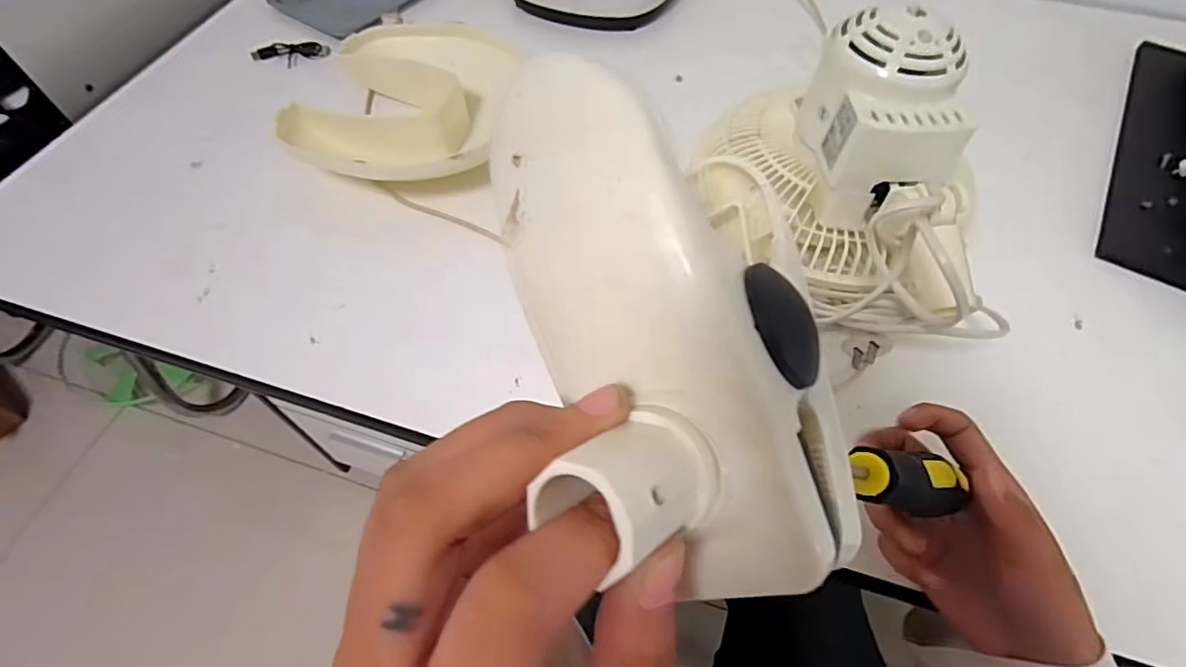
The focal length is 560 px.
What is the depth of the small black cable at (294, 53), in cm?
56.8
